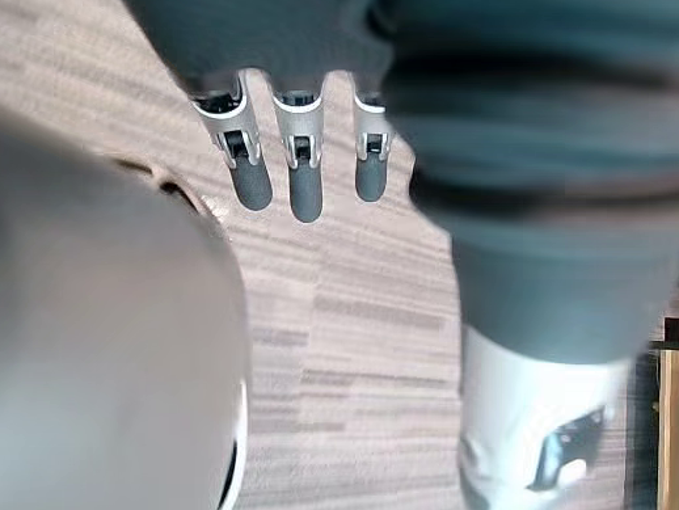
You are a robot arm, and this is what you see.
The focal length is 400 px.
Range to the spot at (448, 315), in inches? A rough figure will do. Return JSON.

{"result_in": 34}

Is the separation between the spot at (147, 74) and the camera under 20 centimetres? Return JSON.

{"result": false}

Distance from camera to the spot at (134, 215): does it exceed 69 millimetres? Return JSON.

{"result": true}

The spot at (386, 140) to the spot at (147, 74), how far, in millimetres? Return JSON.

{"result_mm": 506}

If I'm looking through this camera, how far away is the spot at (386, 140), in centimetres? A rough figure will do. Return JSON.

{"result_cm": 15}

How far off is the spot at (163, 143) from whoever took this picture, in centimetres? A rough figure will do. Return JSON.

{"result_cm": 53}

